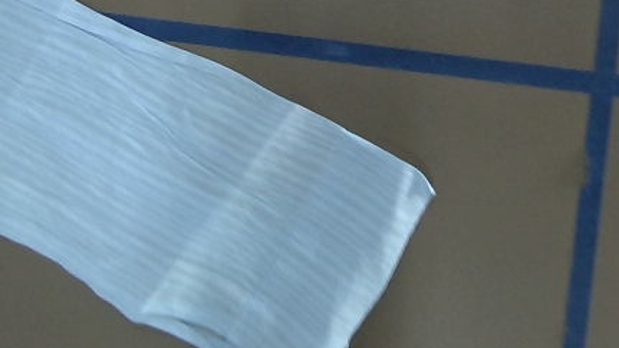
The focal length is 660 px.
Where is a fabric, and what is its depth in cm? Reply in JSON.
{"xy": [240, 225], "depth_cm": 31.2}
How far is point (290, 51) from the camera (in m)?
0.31
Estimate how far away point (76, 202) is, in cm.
32.2
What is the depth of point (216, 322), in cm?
31.1
